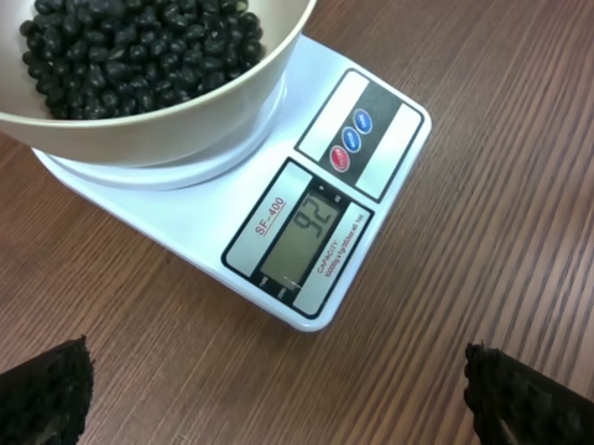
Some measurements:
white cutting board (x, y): Not in view.
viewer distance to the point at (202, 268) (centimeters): 20.0
